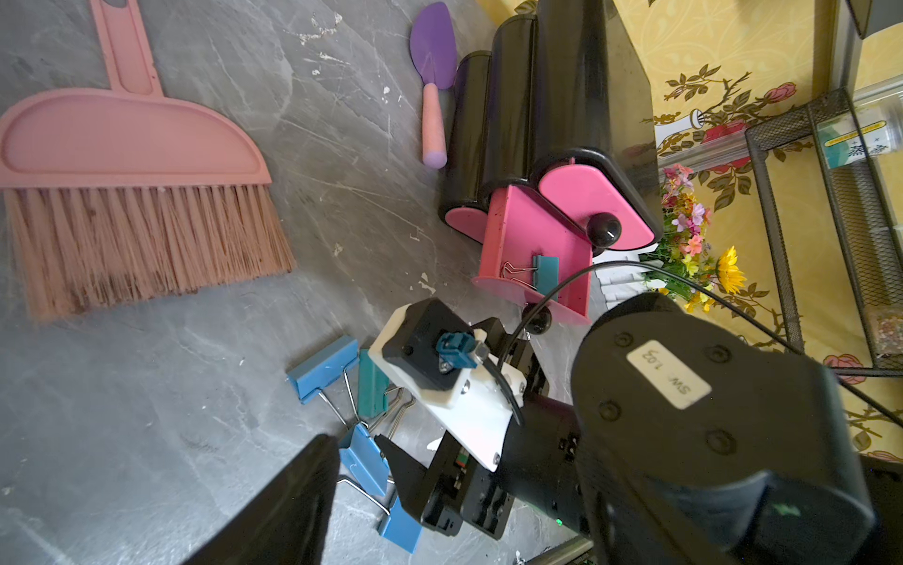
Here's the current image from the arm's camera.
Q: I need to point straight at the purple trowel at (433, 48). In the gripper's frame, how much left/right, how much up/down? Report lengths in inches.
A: left by 0.9 in, then up by 5.7 in
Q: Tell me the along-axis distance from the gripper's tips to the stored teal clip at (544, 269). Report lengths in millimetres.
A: ~254 mm
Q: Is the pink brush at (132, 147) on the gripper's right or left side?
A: left
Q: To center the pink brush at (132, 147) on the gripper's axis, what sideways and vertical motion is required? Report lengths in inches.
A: left by 7.4 in, then up by 2.6 in
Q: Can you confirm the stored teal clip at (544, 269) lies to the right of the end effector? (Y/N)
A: Y
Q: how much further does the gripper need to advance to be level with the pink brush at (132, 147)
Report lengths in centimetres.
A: ~13.4 cm
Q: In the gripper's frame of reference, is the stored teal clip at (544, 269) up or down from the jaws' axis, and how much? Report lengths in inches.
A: down by 2.6 in
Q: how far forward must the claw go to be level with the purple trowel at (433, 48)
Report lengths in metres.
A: ~0.391 m
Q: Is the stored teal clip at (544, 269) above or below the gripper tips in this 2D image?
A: above
